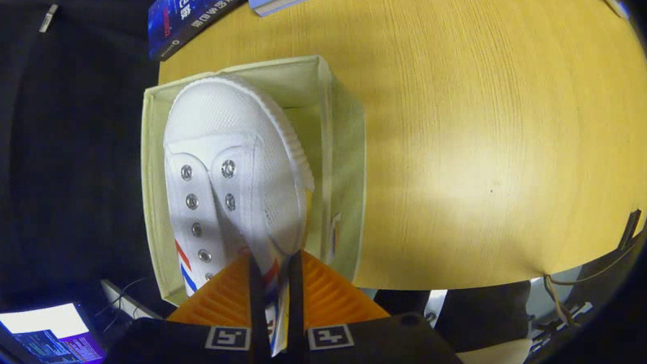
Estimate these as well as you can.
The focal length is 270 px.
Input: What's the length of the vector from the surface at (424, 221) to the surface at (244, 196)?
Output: roughly 26.8 centimeters
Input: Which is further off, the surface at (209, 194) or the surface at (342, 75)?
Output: The surface at (342, 75) is further.
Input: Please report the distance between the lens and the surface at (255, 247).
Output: It's about 13.2 centimeters away.
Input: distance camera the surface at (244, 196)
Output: 12.8 centimeters or so.
